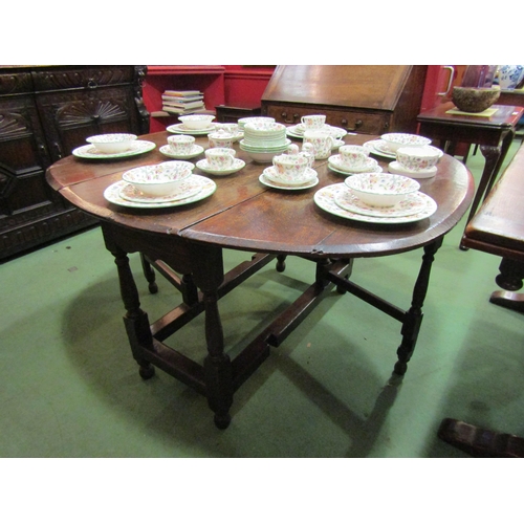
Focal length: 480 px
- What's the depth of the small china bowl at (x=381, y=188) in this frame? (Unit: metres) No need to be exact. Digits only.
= 1.09
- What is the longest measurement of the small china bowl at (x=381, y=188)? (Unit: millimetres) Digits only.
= 165
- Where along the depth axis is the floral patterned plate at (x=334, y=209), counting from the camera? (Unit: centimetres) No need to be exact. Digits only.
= 107
